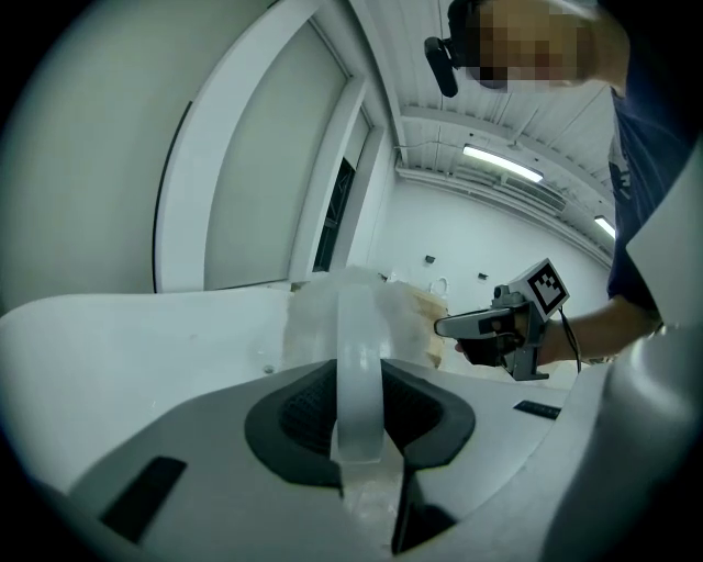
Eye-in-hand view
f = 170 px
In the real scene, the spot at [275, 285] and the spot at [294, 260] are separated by 0.28 m, point to point.
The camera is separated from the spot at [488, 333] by 0.19 m.
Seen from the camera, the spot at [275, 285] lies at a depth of 1.29 m.
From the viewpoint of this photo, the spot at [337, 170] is 1.24 m away.
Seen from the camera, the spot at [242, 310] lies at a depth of 0.73 m.
